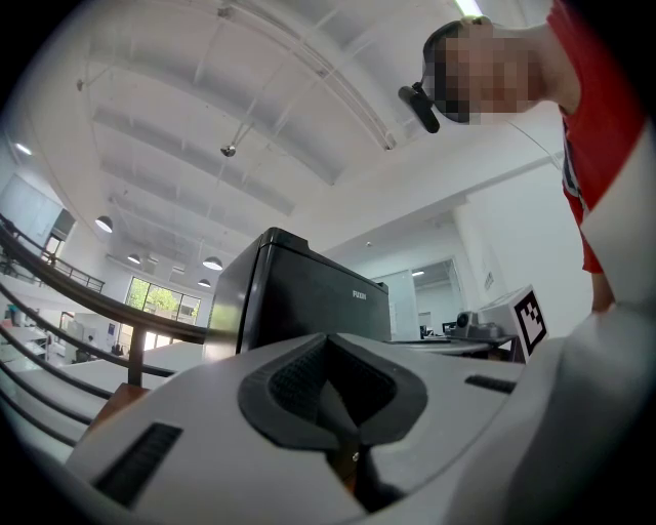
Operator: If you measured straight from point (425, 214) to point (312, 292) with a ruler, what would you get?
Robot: 1723 millimetres
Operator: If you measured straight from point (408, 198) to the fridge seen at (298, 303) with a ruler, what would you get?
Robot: 1787 millimetres
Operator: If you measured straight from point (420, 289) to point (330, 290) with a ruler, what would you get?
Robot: 7705 millimetres
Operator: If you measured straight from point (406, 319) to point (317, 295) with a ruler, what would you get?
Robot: 3482 millimetres
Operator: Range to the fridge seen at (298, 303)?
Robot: 214 millimetres
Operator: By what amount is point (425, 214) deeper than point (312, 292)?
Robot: 1225 millimetres
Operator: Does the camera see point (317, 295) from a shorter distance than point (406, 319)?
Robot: yes
